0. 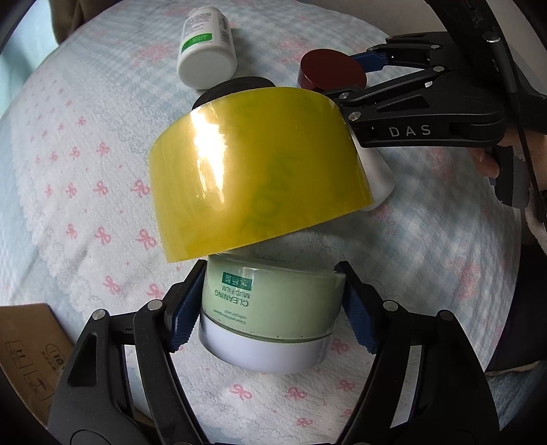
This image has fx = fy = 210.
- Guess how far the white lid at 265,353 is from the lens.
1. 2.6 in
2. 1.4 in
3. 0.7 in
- 1
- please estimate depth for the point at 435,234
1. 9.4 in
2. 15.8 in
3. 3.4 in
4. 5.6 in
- 4
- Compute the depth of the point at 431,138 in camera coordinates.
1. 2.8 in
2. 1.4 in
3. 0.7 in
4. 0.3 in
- 1
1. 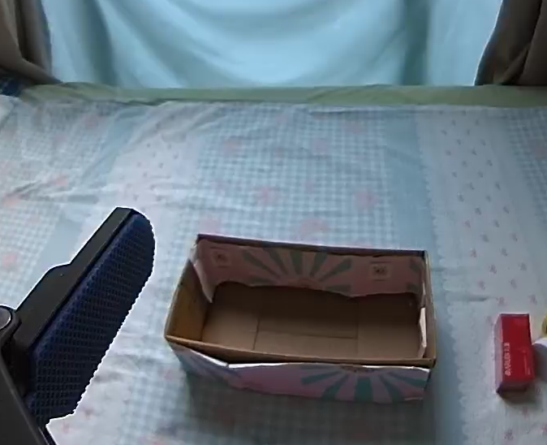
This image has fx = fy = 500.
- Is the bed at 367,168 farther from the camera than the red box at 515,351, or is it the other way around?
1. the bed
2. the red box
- 1
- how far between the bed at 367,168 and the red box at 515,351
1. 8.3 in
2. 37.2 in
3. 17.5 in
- 3
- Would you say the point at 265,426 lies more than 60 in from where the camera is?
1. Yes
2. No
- 2
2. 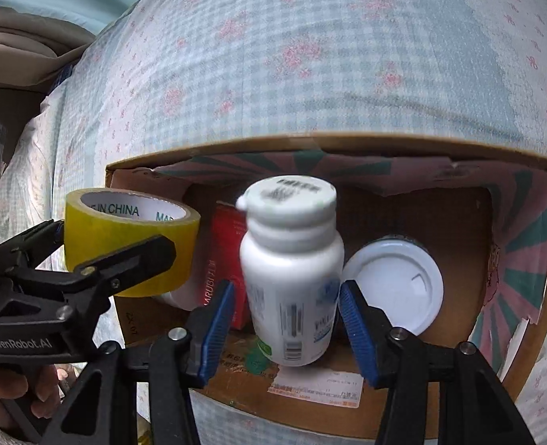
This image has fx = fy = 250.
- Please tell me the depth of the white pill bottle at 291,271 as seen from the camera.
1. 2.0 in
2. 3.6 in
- 2
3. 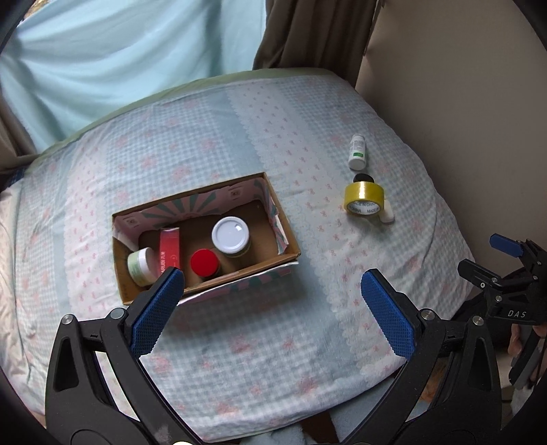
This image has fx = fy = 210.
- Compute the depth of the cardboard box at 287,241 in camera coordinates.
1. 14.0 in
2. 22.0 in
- 1
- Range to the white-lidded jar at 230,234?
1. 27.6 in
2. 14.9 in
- 2
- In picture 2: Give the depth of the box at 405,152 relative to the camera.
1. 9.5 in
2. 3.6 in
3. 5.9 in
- 2
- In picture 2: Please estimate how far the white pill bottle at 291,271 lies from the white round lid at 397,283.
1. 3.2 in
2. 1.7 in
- 1
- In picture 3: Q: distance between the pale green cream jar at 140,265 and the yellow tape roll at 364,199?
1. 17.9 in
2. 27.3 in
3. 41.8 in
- 1
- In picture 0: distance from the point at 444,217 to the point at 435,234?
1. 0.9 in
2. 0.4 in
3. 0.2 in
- 1
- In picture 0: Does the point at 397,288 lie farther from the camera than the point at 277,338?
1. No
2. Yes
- 2
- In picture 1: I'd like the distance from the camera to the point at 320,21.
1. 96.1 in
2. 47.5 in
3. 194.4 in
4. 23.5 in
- 2
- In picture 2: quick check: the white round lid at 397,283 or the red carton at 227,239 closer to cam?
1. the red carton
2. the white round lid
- 2
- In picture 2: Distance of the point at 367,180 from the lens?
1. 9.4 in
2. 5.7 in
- 2
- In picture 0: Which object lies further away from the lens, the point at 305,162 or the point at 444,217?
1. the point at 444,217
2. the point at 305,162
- 1
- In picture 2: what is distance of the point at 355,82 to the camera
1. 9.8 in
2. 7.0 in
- 2
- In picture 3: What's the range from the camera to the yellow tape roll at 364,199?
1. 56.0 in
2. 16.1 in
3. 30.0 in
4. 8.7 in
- 2
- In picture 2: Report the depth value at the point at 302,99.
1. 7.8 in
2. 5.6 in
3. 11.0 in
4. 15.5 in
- 1
